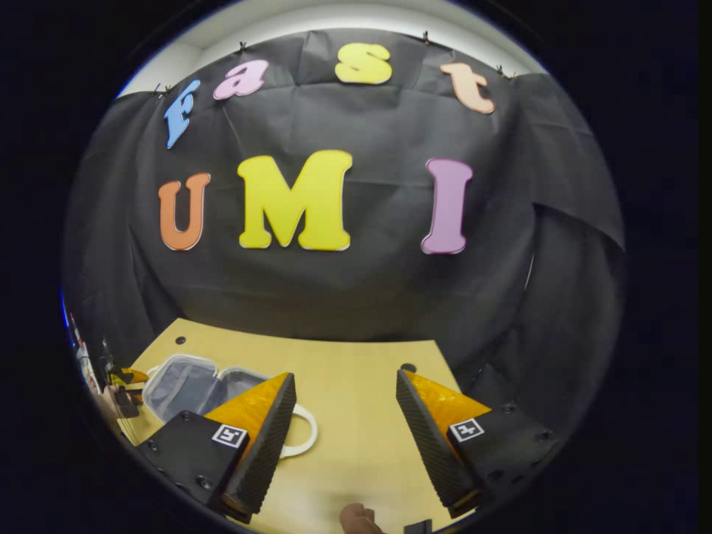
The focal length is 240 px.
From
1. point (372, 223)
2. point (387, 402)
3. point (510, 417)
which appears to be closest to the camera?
point (510, 417)

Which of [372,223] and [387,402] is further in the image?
[372,223]

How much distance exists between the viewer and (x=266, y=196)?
0.646 meters

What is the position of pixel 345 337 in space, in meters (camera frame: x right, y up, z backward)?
(-0.033, -0.267, -0.786)

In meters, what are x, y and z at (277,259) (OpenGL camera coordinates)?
(-0.230, 0.030, -0.698)

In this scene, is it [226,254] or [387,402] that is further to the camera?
[226,254]

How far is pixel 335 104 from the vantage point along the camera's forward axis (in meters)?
0.571

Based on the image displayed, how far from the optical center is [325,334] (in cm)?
77.9

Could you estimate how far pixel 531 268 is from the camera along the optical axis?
0.786 m

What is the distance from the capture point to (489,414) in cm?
7.1

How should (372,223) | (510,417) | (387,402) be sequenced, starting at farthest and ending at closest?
(372,223) > (387,402) > (510,417)

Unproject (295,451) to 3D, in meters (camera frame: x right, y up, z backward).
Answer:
(-0.108, -0.392, -0.322)

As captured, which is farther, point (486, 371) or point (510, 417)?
point (486, 371)

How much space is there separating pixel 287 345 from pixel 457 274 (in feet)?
1.959

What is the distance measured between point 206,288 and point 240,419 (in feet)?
2.599

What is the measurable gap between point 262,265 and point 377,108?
64.6 centimetres

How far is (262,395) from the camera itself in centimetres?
10.3

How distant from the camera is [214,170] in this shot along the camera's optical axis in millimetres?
625

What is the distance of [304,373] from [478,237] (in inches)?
27.31

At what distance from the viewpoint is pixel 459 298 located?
761 mm

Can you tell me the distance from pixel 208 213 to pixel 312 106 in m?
0.495

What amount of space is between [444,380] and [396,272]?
386 millimetres

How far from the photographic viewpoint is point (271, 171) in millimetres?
626
